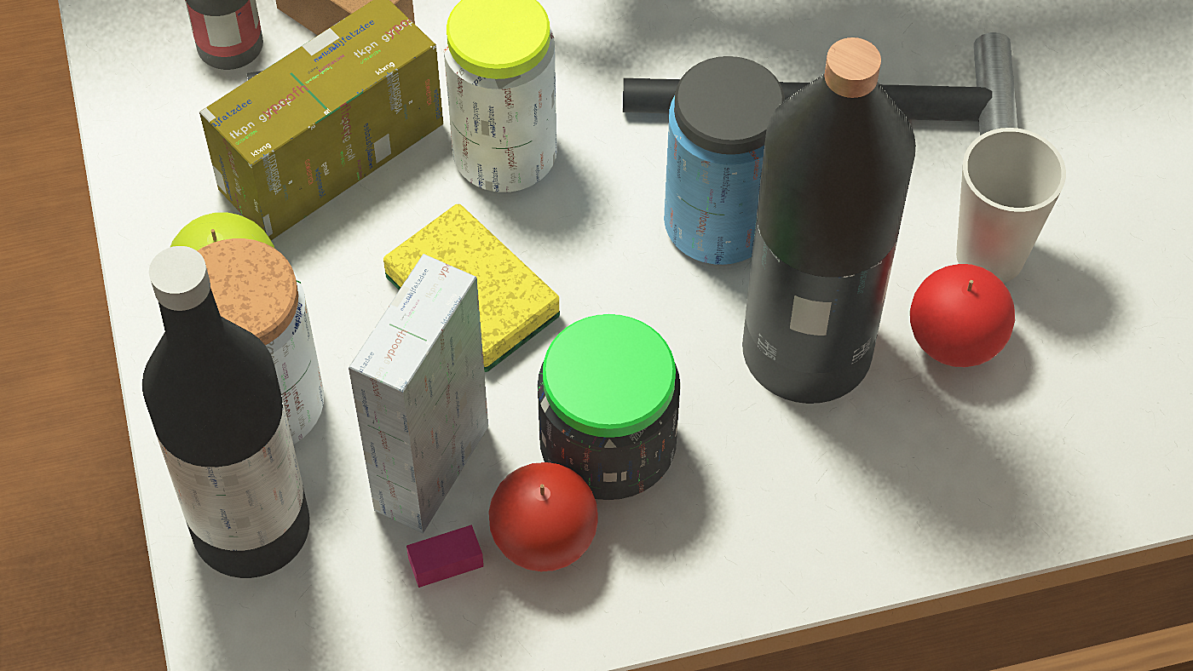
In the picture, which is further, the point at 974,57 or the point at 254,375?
the point at 974,57

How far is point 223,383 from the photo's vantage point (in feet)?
4.103

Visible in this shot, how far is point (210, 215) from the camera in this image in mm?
1495

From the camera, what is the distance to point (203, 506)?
134.5 centimetres

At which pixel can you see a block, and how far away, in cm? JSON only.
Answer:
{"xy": [445, 556], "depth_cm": 141.3}

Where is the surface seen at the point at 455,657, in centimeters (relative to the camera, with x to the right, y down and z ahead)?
(-8.8, 20.0, 139.8)

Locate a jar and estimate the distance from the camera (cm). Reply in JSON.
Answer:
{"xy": [717, 157], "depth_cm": 144.2}

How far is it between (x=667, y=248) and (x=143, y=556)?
2.726 ft

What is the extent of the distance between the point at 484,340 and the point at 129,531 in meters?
0.815

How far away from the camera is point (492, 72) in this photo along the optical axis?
146.4 centimetres

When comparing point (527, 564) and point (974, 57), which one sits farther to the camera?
point (974, 57)

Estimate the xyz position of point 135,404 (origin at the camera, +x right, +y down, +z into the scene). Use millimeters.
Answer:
(-305, 46, 1491)

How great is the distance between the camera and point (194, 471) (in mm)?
1306

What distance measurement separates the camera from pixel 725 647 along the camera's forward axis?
1.405m

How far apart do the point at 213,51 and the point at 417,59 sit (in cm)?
17.9

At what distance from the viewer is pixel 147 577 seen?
7.090 ft

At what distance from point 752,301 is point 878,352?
11.8 centimetres

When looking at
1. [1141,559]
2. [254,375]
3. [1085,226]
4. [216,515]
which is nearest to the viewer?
[254,375]

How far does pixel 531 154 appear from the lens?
1546mm
